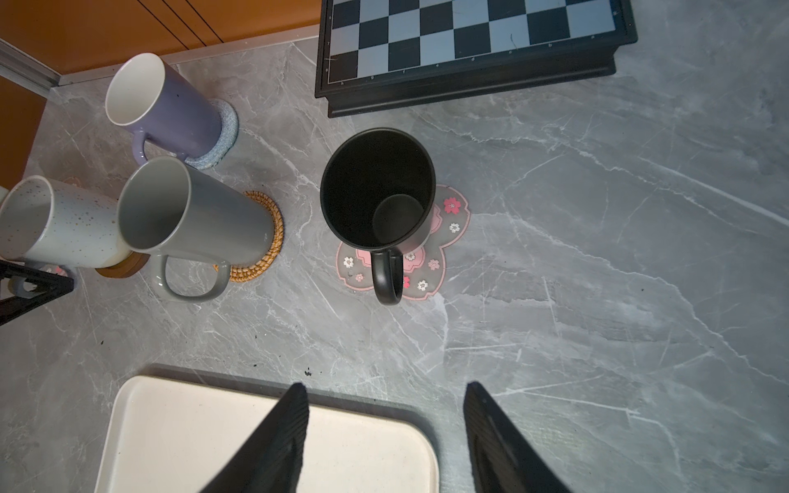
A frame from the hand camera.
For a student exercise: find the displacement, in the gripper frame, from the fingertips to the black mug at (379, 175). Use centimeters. 0.2 cm left; 1.9 cm up; 20.1 cm forward
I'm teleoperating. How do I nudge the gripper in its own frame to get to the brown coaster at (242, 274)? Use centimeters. 16.8 cm left; 9.9 cm down; 22.0 cm forward
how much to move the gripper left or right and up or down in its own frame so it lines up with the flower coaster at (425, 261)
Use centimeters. 4.5 cm right; 6.1 cm down
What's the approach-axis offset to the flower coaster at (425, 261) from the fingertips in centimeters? 18.5 cm
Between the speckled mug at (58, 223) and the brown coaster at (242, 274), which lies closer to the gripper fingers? the brown coaster
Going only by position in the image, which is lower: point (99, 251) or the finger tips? the finger tips
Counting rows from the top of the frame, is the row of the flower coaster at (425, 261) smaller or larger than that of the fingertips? smaller
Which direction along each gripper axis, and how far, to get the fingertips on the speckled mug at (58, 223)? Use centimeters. 34.1 cm left; 3.1 cm down; 21.0 cm forward
